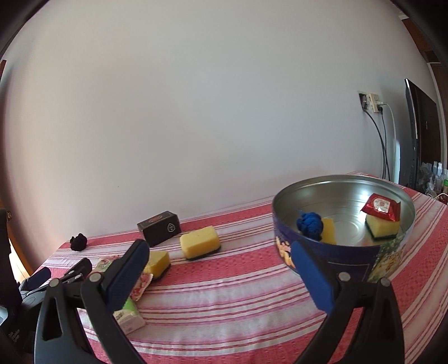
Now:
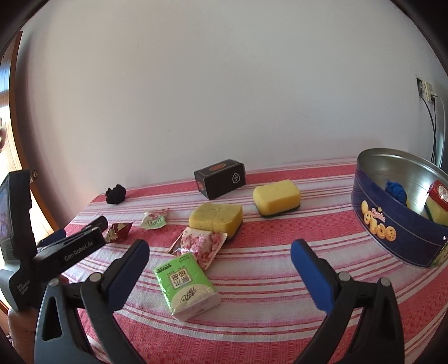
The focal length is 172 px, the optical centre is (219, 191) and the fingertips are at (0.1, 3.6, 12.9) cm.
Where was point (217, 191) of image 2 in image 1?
[156, 240]
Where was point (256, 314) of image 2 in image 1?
[170, 334]
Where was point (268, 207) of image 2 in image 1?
[189, 252]
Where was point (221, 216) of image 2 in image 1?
[148, 260]
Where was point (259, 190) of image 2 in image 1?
[183, 238]
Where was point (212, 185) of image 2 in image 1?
[150, 234]
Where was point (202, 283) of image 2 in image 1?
[129, 309]
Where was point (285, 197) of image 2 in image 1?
[203, 242]
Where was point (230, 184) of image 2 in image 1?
[167, 232]
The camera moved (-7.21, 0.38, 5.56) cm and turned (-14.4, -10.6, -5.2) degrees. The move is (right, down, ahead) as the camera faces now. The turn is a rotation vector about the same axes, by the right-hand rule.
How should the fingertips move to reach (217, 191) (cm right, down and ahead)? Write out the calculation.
Match in image 1: (156, 240)
Lens distortion: too large to triangulate
Estimated depth ≈ 32.6 cm
Right of the camera ≈ -0.2 cm
Down from the camera ≈ 0.0 cm
Offset = (right, down, depth) − fingertips = (-0.2, 0.0, 32.6) − (0.1, 3.6, 12.9) = (-0.3, -3.6, 19.7) cm
Between the fingers? no
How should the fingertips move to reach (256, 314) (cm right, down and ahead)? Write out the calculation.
Match in image 1: (170, 334)
Lens distortion: too large to triangulate
Estimated depth ≈ 12.7 cm
Right of the camera ≈ 3.4 cm
Down from the camera ≈ 11.3 cm
Offset = (right, down, depth) − fingertips = (3.4, 11.3, 12.7) − (0.1, 3.6, 12.9) = (3.3, 7.7, -0.2) cm
Between the fingers? no
